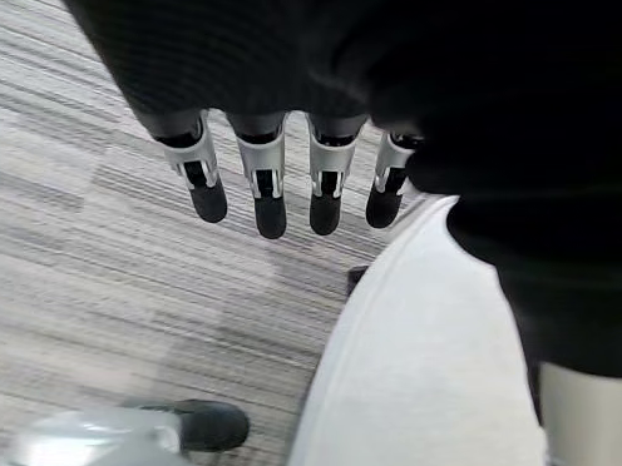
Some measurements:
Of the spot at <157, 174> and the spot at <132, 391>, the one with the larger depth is the spot at <157, 174>.
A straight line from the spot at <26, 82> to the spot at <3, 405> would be 16.7 in long.
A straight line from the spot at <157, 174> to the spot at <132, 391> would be 11.5 in long.
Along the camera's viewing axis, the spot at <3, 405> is 17.4 in out.
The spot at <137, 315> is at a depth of 19.7 in.
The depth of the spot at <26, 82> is 21.4 in.
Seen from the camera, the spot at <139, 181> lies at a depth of 21.4 in.
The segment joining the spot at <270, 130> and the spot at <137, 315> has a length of 17.6 in.
